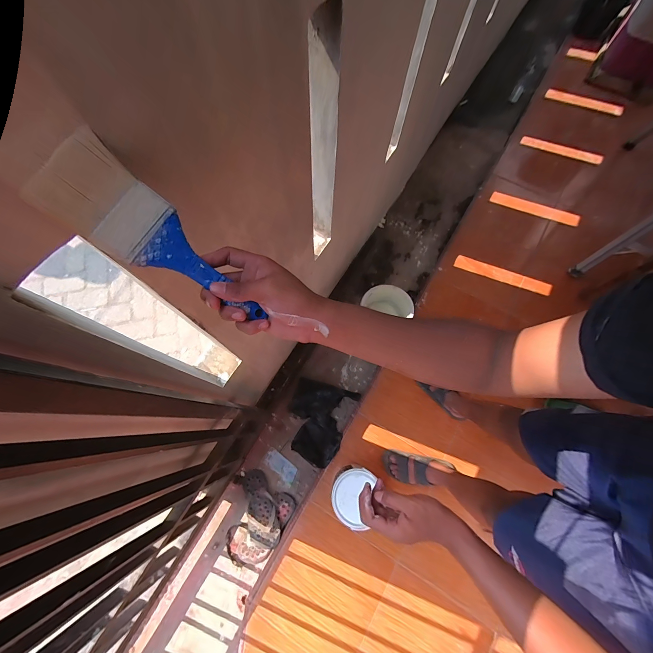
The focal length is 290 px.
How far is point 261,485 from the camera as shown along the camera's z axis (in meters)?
1.197

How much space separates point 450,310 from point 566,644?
1.229 m

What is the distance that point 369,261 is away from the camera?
147.6 centimetres

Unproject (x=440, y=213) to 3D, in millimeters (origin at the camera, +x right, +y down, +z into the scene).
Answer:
(636, -630, 1619)

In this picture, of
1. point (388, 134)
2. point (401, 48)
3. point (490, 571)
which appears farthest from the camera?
point (388, 134)

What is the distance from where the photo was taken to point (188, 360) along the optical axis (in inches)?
55.05

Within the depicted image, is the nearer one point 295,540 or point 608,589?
point 608,589

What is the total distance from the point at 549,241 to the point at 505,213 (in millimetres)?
295

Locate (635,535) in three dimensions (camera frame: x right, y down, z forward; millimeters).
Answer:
(429, 290, 403)

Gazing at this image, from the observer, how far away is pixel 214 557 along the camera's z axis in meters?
1.137

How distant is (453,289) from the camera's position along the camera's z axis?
1.430 meters

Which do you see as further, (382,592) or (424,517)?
(382,592)

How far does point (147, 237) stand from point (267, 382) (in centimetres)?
106.4

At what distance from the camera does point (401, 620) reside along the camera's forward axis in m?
1.027

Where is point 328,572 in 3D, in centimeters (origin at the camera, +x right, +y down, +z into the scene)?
(0.8, 91.4, 108.1)

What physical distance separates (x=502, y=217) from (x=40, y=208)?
6.326 ft

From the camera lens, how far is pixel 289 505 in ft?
3.868

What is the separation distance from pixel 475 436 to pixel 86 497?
1.307 meters

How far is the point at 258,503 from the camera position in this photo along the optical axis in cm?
116.6

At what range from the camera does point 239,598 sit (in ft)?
3.644

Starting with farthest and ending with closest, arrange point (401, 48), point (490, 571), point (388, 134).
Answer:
1. point (388, 134)
2. point (401, 48)
3. point (490, 571)

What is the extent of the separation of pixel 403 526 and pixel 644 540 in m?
0.318

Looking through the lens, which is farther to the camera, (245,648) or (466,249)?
(466,249)
